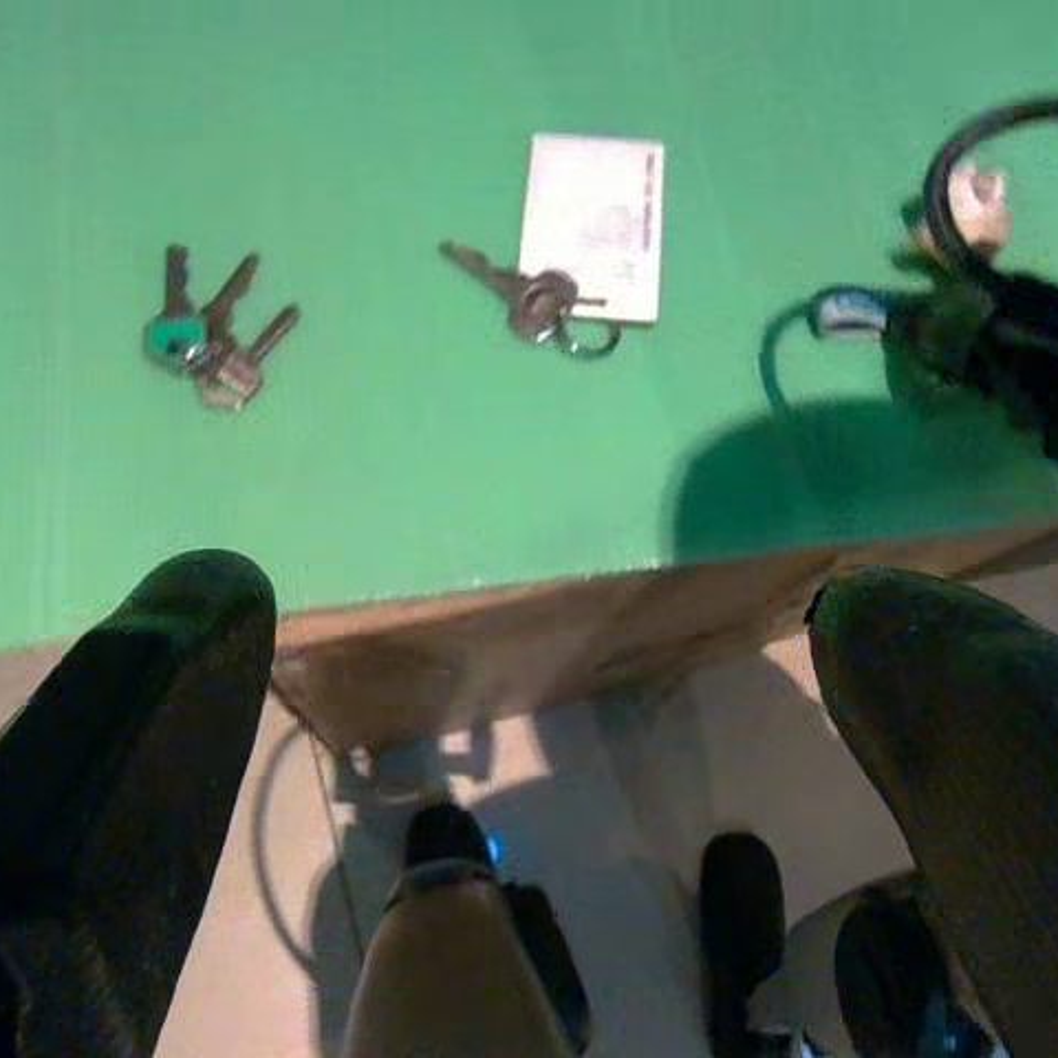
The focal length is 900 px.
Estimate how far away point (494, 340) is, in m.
0.31
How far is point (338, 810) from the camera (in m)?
0.72
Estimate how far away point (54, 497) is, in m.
0.28
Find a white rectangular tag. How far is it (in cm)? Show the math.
Position in the image: (596, 186)
Endpoints: (523, 223), (660, 232)
Size in pixels = √((660 - 523)² + (232 - 223)²) = 137 px
Real size ≈ 4.9 cm
Depth = focal length · real size / size in pixels = 900 · 4.9 / 137 = 32.2 cm
